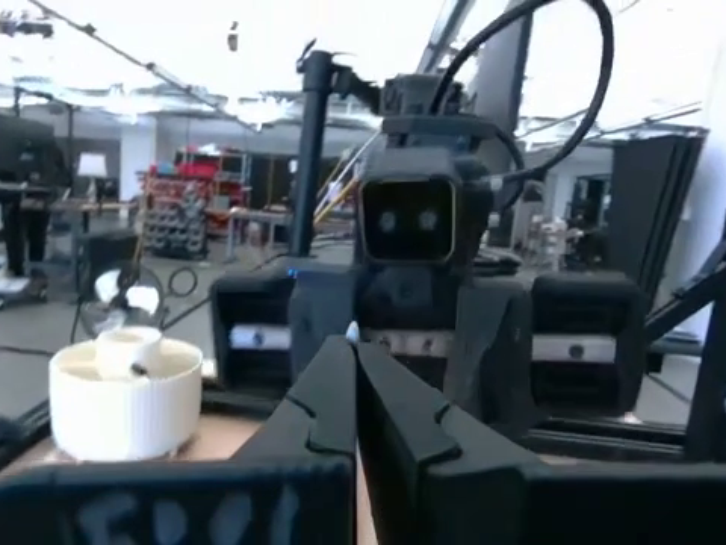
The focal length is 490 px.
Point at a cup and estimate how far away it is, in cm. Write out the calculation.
Location: (126, 345)
Edge pixels: (96, 353), (158, 353)
Size in the image = 158 - 96 = 62 px
Actual size ~ 6.0 cm
Depth = focal length * actual size / size in the image = 490 * 6.0 / 62 = 47.4 cm
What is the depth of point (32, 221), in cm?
398.8
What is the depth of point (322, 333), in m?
0.209
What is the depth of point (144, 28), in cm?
466.2
